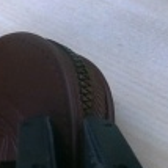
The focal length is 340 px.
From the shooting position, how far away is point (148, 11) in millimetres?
164

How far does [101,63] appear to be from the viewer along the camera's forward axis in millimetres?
164

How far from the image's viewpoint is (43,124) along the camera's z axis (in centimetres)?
10.4

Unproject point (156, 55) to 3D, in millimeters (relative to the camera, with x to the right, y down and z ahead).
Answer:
(31, -12, 161)

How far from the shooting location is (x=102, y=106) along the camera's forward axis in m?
0.132

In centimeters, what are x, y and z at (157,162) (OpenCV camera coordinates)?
(3.2, 3.5, 15.5)

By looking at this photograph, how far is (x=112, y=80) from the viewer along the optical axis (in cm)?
16.3

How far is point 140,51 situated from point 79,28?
0.100 ft

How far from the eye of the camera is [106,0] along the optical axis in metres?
0.168

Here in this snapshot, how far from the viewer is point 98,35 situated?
166 millimetres

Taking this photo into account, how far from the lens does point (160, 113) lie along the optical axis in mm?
158

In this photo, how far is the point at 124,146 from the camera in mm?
88

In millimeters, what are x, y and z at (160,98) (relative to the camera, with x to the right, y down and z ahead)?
(33, 7, 158)
